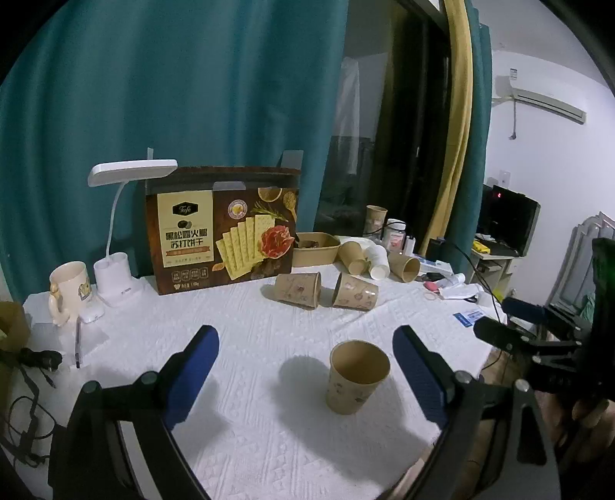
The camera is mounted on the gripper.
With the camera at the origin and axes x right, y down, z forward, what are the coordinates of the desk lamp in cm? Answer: [-40.5, 5.0, 38.6]
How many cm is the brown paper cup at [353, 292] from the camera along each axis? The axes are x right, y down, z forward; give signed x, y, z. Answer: [9.6, 6.0, 46.0]
